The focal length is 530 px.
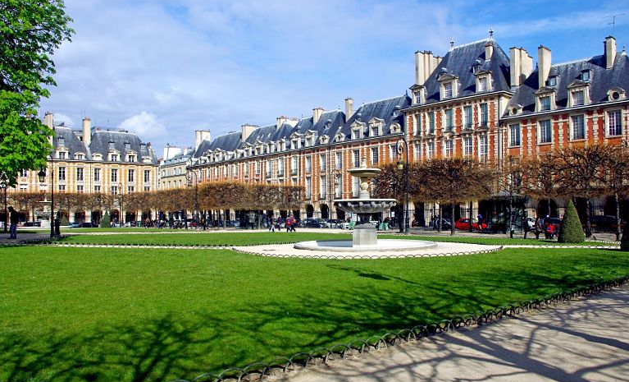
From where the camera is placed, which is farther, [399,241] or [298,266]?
[399,241]

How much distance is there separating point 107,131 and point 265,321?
256 feet

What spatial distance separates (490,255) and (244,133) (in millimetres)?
60482

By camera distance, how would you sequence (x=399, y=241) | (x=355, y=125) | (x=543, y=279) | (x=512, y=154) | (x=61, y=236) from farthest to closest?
(x=355, y=125) > (x=512, y=154) > (x=61, y=236) > (x=399, y=241) > (x=543, y=279)

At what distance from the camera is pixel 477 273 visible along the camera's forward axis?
38.7 ft

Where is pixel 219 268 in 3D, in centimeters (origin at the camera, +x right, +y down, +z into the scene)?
(-229, 185, 1278)

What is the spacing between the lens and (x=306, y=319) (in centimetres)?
708

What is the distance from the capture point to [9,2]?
17436 millimetres

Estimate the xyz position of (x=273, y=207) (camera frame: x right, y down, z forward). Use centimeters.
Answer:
(-409, 164, 5304)

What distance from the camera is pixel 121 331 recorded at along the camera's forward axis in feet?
21.0

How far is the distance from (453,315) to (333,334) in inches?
81.6

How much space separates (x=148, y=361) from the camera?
530cm

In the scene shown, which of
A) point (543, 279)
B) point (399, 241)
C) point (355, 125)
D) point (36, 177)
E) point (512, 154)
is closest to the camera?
point (543, 279)

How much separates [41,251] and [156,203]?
4519 centimetres

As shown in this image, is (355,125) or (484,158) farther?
(355,125)

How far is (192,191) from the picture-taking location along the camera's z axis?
54.8 metres

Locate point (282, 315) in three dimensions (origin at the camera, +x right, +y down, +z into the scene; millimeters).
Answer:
(-436, 1699, 7249)

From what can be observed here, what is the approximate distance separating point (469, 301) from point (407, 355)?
306cm

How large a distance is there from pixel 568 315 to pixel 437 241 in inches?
613

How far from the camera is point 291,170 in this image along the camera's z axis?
62498 millimetres

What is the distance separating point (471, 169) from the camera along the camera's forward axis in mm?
35115

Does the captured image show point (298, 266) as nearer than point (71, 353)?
No

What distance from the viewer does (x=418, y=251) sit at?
1703cm
